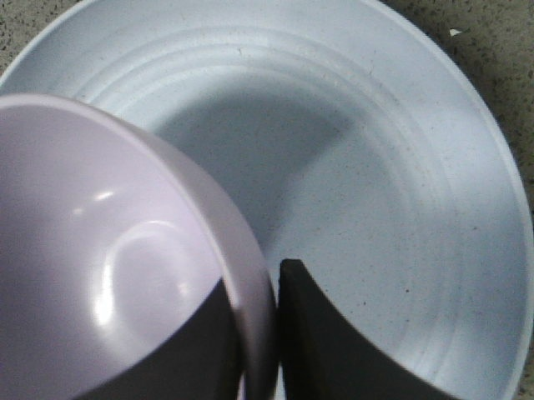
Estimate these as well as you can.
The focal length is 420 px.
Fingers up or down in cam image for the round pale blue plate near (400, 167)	up
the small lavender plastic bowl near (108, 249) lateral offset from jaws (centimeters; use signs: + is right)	-6.3
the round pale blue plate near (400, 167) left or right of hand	right
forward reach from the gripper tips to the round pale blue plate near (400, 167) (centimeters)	5.5
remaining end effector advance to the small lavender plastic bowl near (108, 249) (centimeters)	4.5
